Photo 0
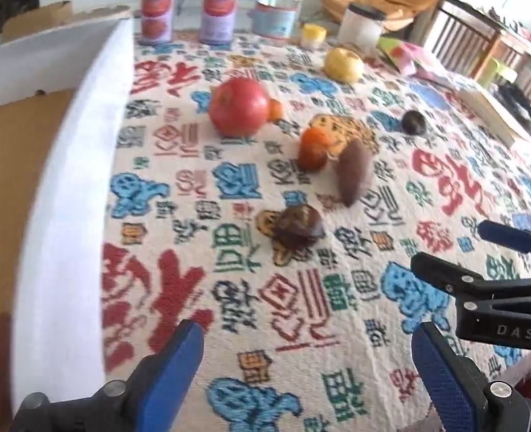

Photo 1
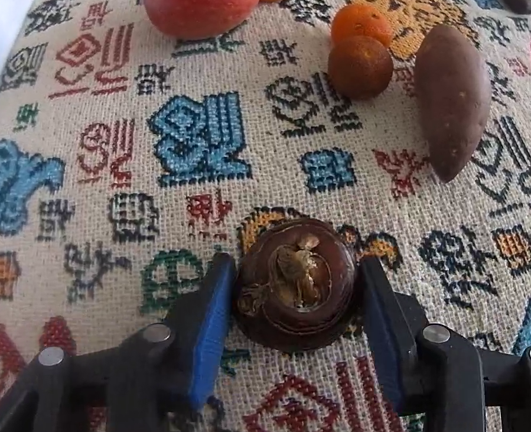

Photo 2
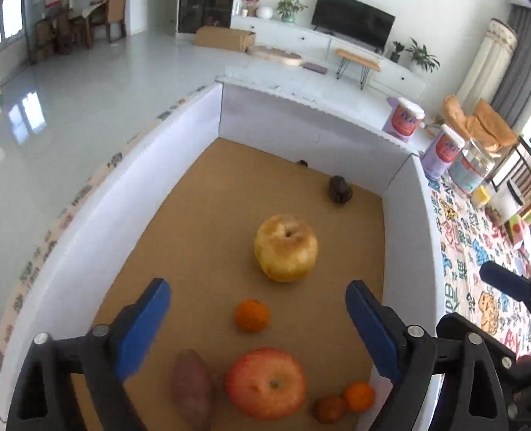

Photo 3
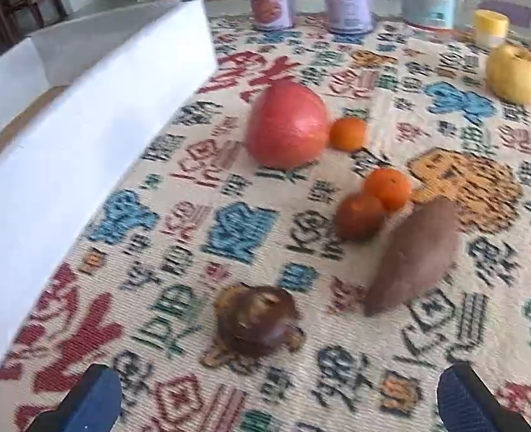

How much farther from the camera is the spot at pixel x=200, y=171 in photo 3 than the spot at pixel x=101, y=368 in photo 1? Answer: 25.7 cm.
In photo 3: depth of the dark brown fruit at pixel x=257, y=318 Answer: Approximately 20.0 cm.
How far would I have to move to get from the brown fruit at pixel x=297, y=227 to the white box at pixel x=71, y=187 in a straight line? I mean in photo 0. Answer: Approximately 17.2 cm.
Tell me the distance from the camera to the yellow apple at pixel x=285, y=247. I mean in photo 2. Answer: Approximately 21.3 cm.
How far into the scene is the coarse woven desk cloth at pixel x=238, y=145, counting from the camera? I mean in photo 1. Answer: Approximately 15.5 cm.
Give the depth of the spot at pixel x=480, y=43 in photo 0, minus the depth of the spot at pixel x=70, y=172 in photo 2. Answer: 55.2 cm.
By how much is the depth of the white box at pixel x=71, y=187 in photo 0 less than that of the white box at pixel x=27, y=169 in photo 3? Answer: 6.8 cm.
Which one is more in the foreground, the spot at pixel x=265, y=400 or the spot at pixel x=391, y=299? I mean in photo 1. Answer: The spot at pixel x=391, y=299.
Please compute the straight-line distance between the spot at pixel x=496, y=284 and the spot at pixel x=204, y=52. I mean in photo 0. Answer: Approximately 53.7 cm.
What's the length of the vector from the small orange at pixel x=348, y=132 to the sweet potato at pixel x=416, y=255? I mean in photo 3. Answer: Approximately 13.6 cm.
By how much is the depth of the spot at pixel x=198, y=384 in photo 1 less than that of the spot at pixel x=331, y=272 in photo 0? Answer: 18.1 cm.
